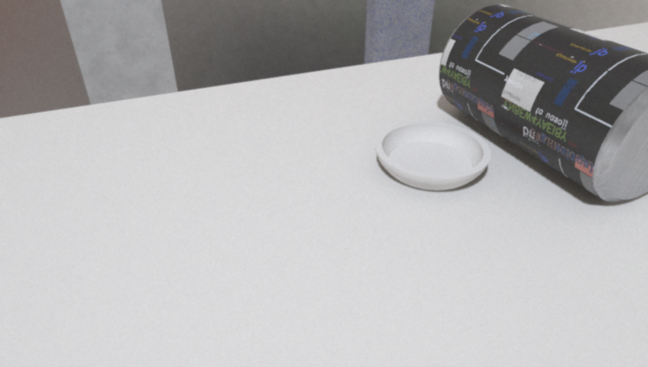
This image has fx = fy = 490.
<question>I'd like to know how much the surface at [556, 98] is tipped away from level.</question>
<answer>66 degrees</answer>
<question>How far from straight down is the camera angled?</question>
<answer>56 degrees</answer>
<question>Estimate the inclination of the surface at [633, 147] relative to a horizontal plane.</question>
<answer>90 degrees</answer>
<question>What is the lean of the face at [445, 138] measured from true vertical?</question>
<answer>33 degrees</answer>
